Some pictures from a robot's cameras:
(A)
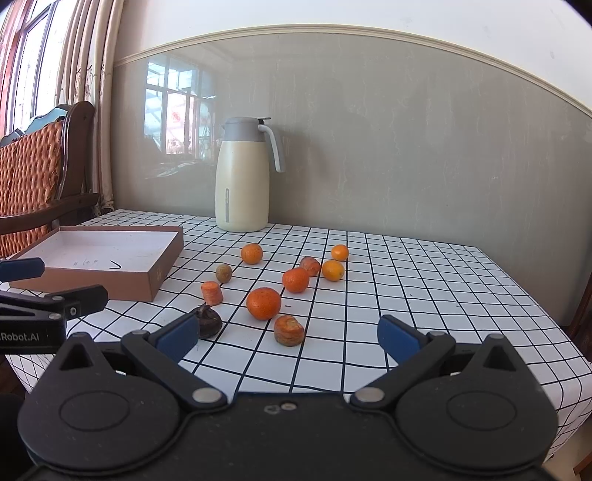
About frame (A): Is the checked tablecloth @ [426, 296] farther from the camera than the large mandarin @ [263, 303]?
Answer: yes
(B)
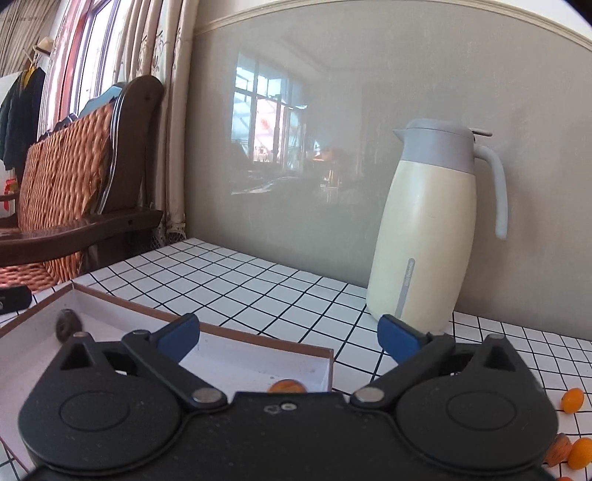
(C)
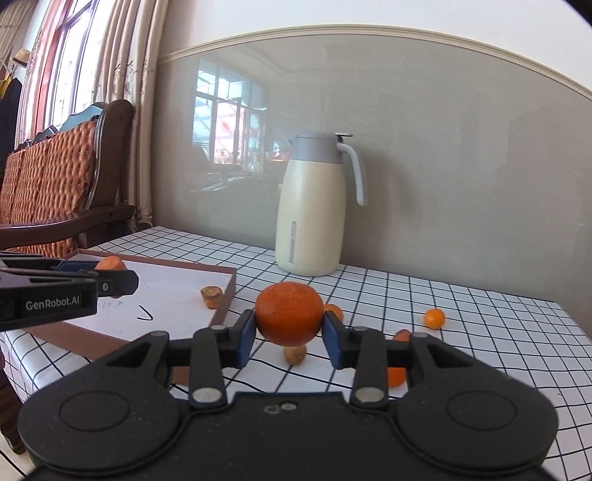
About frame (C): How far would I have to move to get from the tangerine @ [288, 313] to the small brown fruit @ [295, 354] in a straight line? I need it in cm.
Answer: ~17.4 cm
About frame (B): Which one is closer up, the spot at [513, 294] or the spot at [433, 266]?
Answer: It looks like the spot at [433, 266] is nearer.
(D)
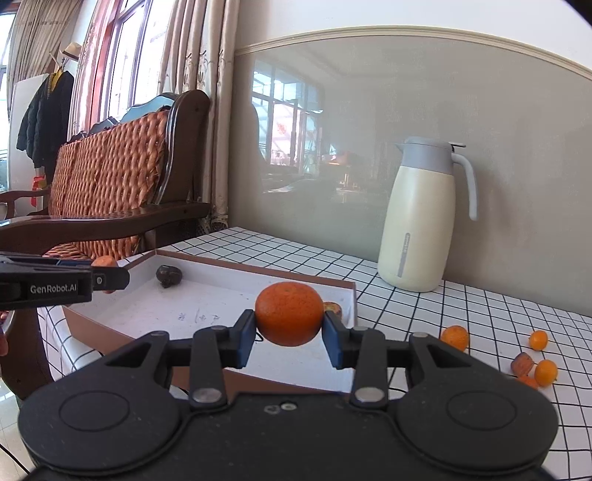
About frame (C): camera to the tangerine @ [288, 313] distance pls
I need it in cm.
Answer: Close to 13.3 cm.
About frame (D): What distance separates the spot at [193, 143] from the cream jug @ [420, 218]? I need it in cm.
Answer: About 62.4 cm apart.
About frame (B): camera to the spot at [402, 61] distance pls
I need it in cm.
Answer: That's 35.7 cm.
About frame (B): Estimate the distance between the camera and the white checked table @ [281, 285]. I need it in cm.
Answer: Looks like 44.6 cm.
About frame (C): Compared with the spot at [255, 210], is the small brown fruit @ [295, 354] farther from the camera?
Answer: no
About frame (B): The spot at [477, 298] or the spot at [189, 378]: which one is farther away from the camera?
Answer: My answer is the spot at [477, 298].
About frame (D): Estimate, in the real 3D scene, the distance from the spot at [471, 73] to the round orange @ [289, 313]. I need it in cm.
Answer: They're about 62.6 cm apart.
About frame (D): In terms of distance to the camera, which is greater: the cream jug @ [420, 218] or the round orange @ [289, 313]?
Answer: That's the cream jug.
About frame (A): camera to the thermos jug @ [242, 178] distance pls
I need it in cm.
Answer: I'd say 60.6 cm.
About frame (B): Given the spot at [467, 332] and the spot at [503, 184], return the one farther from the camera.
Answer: The spot at [467, 332] is further away.
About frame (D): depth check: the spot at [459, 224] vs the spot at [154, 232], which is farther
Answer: The spot at [154, 232] is the farther one.
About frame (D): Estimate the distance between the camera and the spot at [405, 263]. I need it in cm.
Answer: Depth: 44.8 cm.
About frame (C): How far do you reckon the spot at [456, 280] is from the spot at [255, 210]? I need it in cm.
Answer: I get 51.7 cm.
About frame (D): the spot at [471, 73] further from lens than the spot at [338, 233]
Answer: no
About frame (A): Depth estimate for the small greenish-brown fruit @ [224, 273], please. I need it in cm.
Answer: The depth is 41.2 cm.
